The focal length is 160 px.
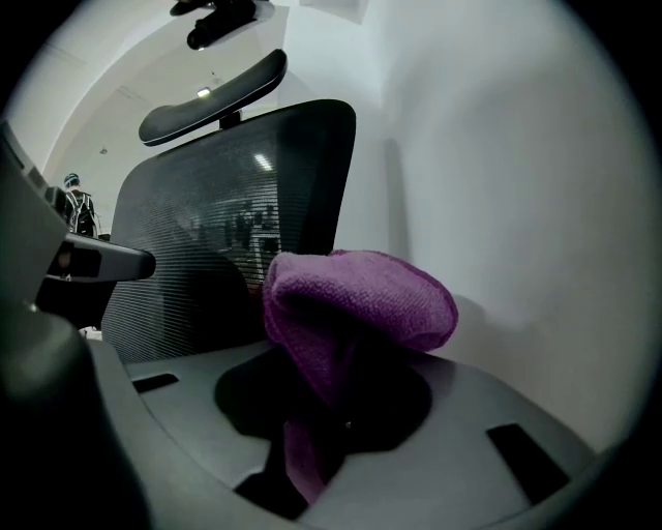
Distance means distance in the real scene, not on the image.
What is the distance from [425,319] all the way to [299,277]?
6.0 centimetres

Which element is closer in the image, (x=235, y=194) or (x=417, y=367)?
(x=417, y=367)

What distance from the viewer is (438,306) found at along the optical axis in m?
0.065

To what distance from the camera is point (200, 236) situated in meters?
0.142

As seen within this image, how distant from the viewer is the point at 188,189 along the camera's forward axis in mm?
156

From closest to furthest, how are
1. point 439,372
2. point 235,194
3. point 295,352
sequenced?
point 439,372
point 295,352
point 235,194

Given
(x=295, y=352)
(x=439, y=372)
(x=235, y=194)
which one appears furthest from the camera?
(x=235, y=194)

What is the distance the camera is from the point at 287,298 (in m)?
0.070

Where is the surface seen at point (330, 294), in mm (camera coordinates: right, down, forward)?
(1, 13, 66)

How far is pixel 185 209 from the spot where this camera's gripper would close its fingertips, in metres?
0.213

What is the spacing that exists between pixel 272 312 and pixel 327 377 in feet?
0.138

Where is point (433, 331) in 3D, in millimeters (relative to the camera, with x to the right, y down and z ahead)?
(52, 34, 65)

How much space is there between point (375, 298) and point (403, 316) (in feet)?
0.049

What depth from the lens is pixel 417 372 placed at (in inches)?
1.97

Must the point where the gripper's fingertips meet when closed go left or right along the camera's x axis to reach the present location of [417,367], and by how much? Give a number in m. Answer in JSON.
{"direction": "right", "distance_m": 0.044}

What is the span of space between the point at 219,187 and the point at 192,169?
0.273 ft

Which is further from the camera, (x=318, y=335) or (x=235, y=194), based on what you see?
(x=235, y=194)

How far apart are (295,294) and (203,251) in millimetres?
138

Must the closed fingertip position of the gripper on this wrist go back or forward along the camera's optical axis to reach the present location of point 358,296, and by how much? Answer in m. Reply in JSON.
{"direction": "back", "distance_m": 0.041}

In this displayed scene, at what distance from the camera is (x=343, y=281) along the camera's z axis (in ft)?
0.226

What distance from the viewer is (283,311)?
0.073 metres

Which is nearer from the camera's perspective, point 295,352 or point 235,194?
point 295,352

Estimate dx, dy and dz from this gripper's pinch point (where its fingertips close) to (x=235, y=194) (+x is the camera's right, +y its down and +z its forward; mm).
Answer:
(-94, -128, 42)

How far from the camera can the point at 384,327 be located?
0.211 ft

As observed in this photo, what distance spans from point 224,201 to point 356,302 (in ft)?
0.564

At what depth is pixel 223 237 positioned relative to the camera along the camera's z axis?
14.0 centimetres

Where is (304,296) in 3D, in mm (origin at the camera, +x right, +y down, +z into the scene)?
(-10, 15, 68)
